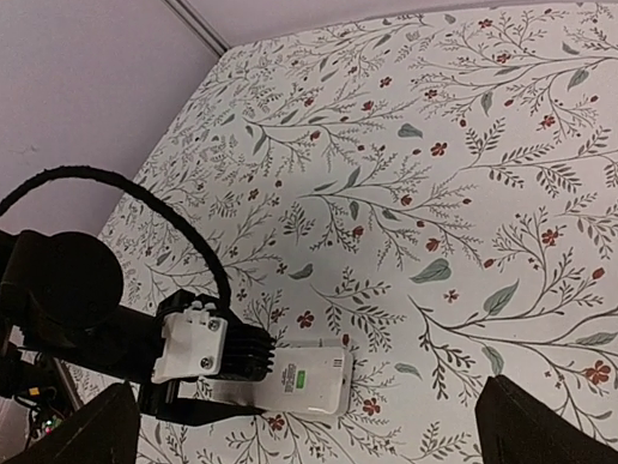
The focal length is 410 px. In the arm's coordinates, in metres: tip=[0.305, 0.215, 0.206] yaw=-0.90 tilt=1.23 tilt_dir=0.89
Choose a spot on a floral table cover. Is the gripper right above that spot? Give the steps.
Floral table cover: pixel (442, 194)
Spot straight below the gripper: (464, 451)
Gap right in the image ≈ 0.026 m, after correcting for the viewing angle (in raw pixels, the point is left of the landing spot)
Gap up in the image ≈ 0.208 m
Image right, in the arm's axes = (cos(yaw), sin(yaw)) = (cos(-0.90), sin(-0.90)) = (0.622, -0.783)
Image up, in the arm's axes = (-sin(yaw), cos(yaw)) = (0.783, 0.622)
Move = gap right · image right + gap up · image up = 0.026 · (0.622, -0.783) + 0.208 · (0.783, 0.622) = (0.179, 0.109) m
New position = tip + move = (0.305, 0.215) + (0.179, 0.109) = (0.484, 0.324) m
Length of the move = √(0.179² + 0.109²) = 0.210 m
Lined up (within 0.02 m)? 0.210 ≥ 0.02, so no
